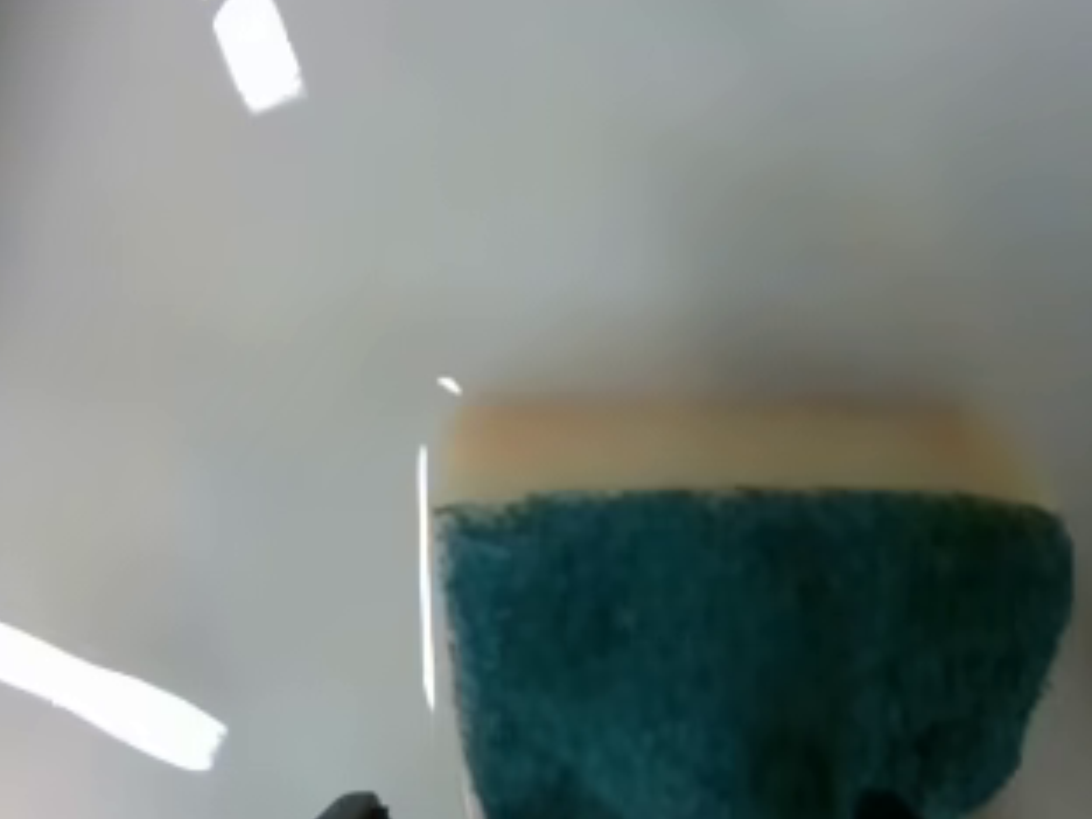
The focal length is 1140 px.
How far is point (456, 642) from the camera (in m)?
0.100
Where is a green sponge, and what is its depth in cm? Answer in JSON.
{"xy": [750, 656], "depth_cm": 9.7}
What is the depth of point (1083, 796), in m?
0.130
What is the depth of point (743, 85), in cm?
11.0
